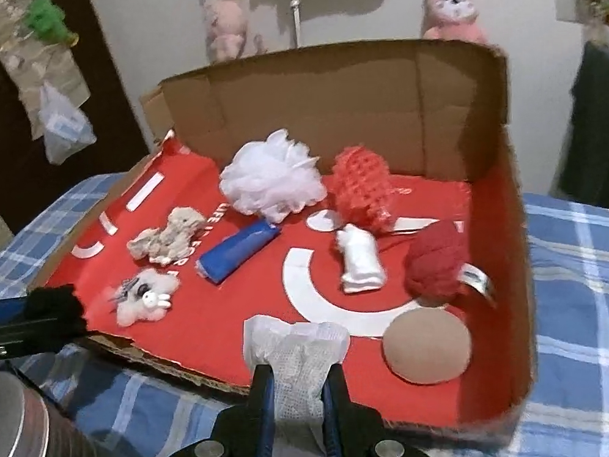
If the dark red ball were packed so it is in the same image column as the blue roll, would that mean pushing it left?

Yes.

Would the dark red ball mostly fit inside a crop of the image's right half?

Yes.

